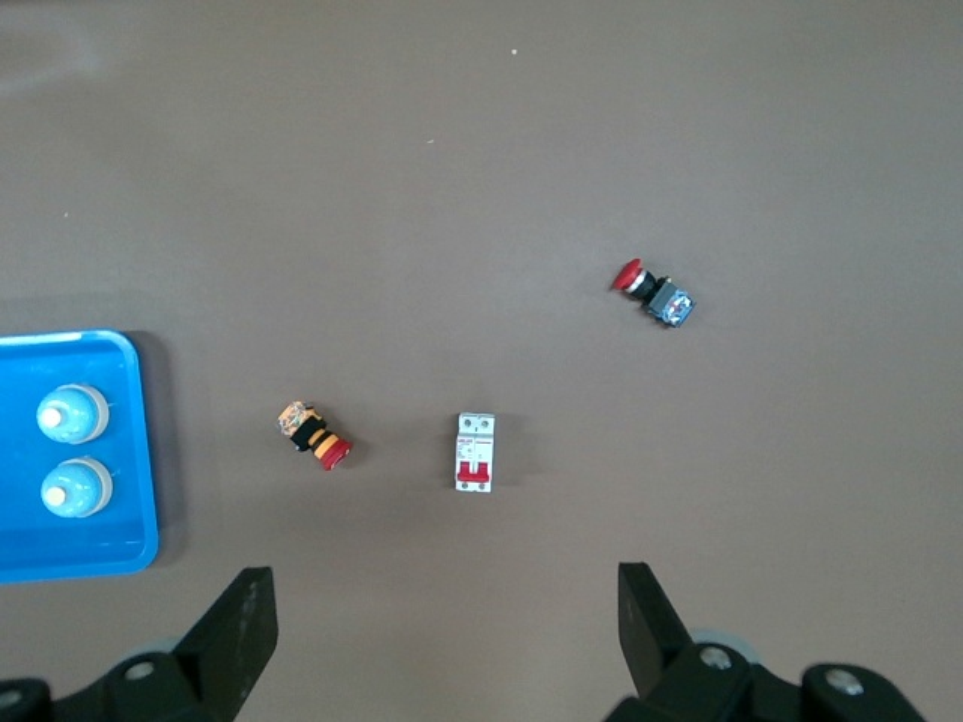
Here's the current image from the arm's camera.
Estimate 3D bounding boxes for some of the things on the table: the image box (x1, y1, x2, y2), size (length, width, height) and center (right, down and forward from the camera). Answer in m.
- white circuit breaker: [454, 412, 495, 493], [0.073, 0.037, 0.066], [-0.005, 0.091, 0.596] m

